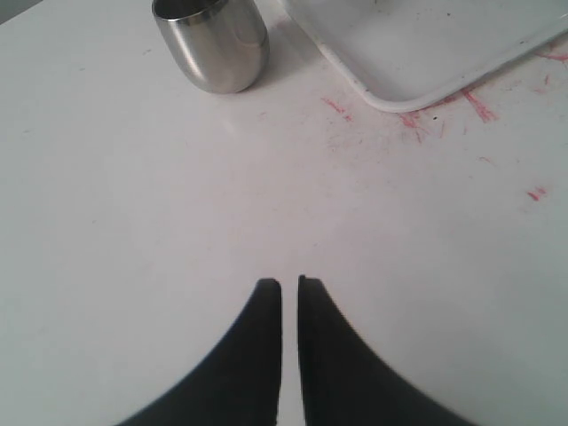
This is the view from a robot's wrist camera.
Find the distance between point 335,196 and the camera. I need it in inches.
13.9 in from the camera.
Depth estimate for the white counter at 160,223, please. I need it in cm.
About 38.2 cm from the camera.
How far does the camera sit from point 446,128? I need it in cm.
Roughly 36.4 cm.
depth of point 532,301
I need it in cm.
I'd say 26.5 cm.
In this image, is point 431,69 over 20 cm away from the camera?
yes
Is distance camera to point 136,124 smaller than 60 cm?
yes
